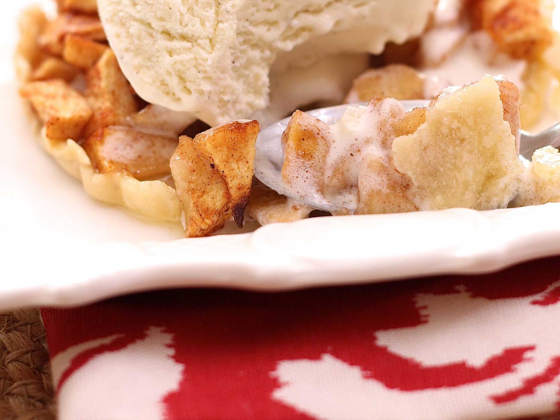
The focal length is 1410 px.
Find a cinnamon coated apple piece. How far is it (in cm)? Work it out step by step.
Position in the image: (233, 159)
Endpoints: (226, 123), (242, 226)
Span in the image = sqrt((242 - 226)^2 + (226 - 123)^2) = 104 px
Real span: about 1.7 cm
Distance = focal length * real span / span in the image = 1410 * 1.7 / 104 = 23.0 cm
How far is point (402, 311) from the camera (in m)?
0.208
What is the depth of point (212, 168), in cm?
22.9
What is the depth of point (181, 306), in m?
0.212
